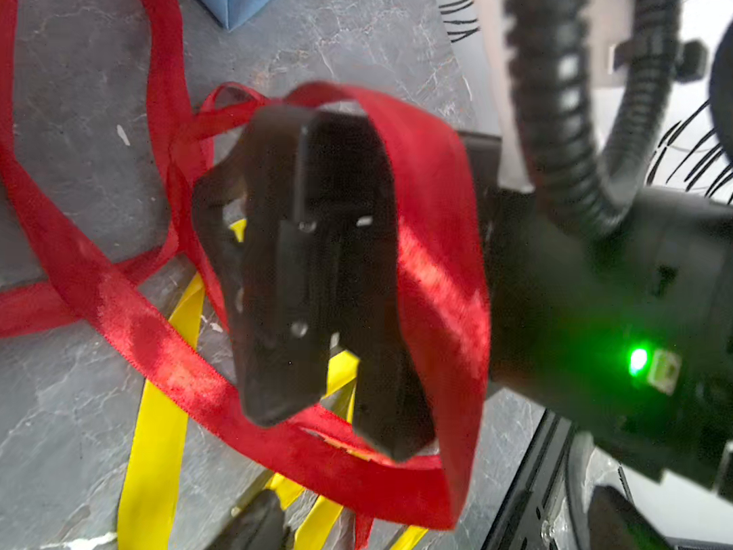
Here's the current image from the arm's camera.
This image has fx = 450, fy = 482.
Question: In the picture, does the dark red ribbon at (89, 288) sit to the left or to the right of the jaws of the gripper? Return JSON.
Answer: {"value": "left"}

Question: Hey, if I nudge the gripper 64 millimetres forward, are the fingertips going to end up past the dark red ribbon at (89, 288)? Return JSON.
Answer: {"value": false}

